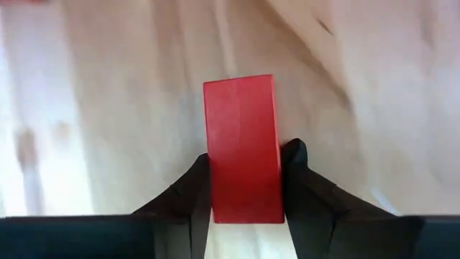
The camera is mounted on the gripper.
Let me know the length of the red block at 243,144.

About 2.2 inches.

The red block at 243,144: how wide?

Close to 1.1 inches.

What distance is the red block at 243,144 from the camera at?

About 3.5 inches.

